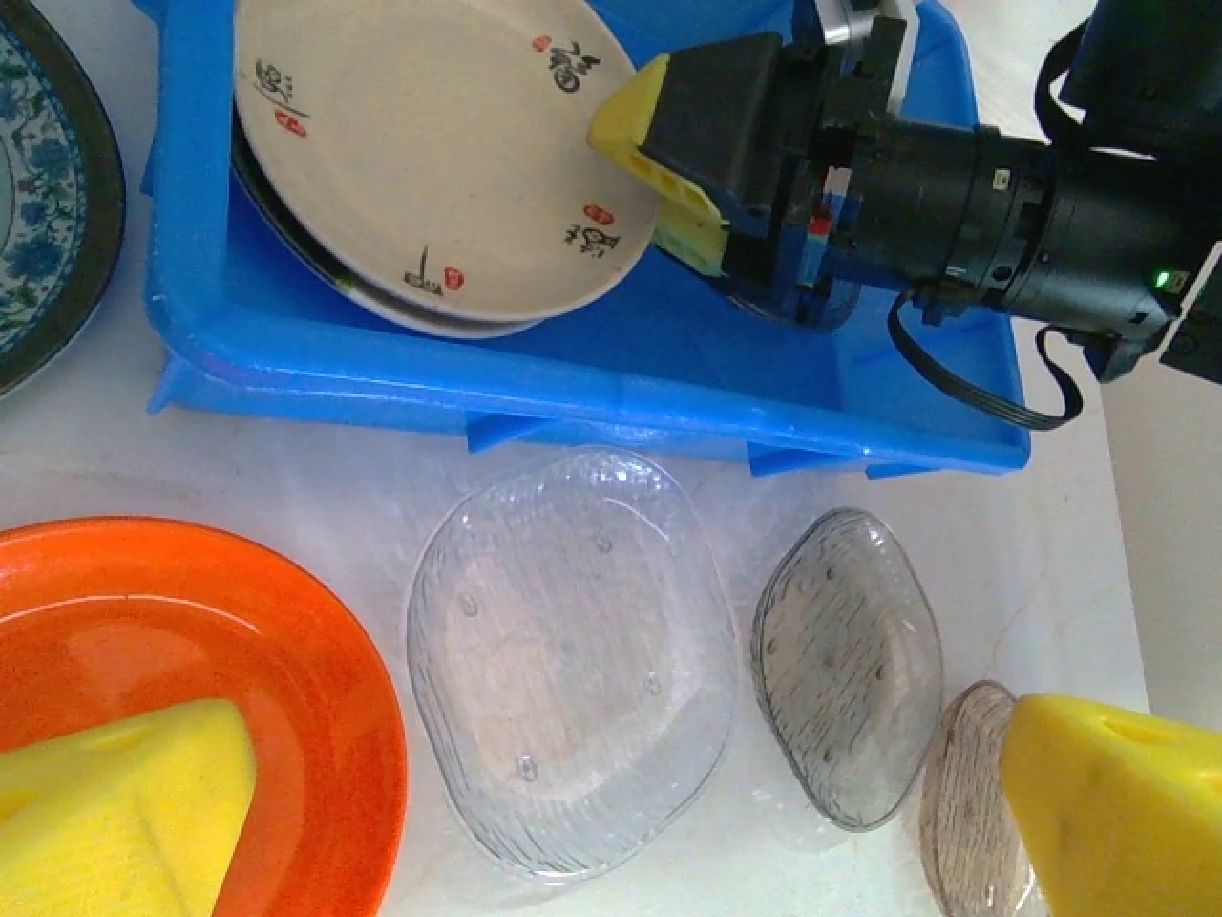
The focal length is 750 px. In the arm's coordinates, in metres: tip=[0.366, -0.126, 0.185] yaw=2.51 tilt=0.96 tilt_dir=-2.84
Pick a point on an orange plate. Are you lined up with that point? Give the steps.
Orange plate: at (172, 650)
Going straight down, the gripper lands at: (267, 700)
Gap right in the picture ≈ -0.026 m
Gap up in the picture ≈ 0.013 m
Picture right, in the arm's axes = (cos(yaw), sin(yaw)) = (cos(2.51), sin(2.51)) = (-0.807, 0.590)
Picture up, in the arm's axes = (-sin(yaw), cos(yaw)) = (-0.590, -0.807)
Move = gap right × picture right + gap up × picture up = -0.026 × (-0.807, 0.590) + 0.013 × (-0.590, -0.807) = (0.013, -0.026) m
Target = tip + move = (0.366, -0.126) + (0.013, -0.026) = (0.379, -0.152) m
Length of the move = √(0.013² + (-0.026)²) = 0.029 m
Lined up (within 0.02 m)? 0.029 ≥ 0.02, so no
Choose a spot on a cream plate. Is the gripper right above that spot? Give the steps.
Cream plate: at (430, 153)
Going straight down, the gripper lands at: (267, 700)
Gap right in the picture ≈ 0.030 m
Gap up in the picture ≈ 0.183 m
Picture right, in the arm's axes = (cos(yaw), sin(yaw)) = (cos(2.51), sin(2.51)) = (-0.807, 0.590)
Picture up, in the arm's axes = (-sin(yaw), cos(yaw)) = (-0.590, -0.807)
Move = gap right × picture right + gap up × picture up = 0.030 × (-0.807, 0.590) + 0.183 × (-0.590, -0.807) = (-0.132, -0.130) m
Target = tip + move = (0.366, -0.126) + (-0.132, -0.130) = (0.234, -0.256) m
Length of the move = √((-0.132)² + (-0.130)²) = 0.185 m
Lined up (within 0.02 m)? 0.185 ≥ 0.02, so no
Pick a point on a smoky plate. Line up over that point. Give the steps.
Smoky plate: at (850, 669)
Going straight down, the gripper lands at: (267, 700)
Gap right in the picture ≈ 0.285 m
Gap up in the picture ≈ 0.004 m
Picture right, in the arm's axes = (cos(yaw), sin(yaw)) = (cos(2.51), sin(2.51)) = (-0.807, 0.590)
Picture up, in the arm's axes = (-sin(yaw), cos(yaw)) = (-0.590, -0.807)
Move = gap right × picture right + gap up × picture up = 0.285 × (-0.807, 0.590) + 0.004 × (-0.590, -0.807) = (-0.232, 0.165) m
Target = tip + move = (0.366, -0.126) + (-0.232, 0.165) = (0.134, 0.039) m
Length of the move = √((-0.232)² + 0.165²) = 0.285 m
Already lined up (within 0.02 m)? 0.285 ≥ 0.02, so no
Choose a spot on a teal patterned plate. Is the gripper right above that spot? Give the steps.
Teal patterned plate: at (39, 191)
Going straight down, the gripper lands at: (267, 700)
Gap right in the picture ≈ -0.074 m
Gap up in the picture ≈ 0.132 m
Picture right, in the arm's axes = (cos(yaw), sin(yaw)) = (cos(2.51), sin(2.51)) = (-0.807, 0.590)
Picture up, in the arm's axes = (-sin(yaw), cos(yaw)) = (-0.590, -0.807)
Move = gap right × picture right + gap up × picture up = -0.074 × (-0.807, 0.590) + 0.132 × (-0.590, -0.807) = (-0.018, -0.150) m
Target = tip + move = (0.366, -0.126) + (-0.018, -0.150) = (0.348, -0.276) m
Length of the move = √((-0.018)² + (-0.150)²) = 0.151 m
Lined up (within 0.02 m)? 0.151 ≥ 0.02, so no
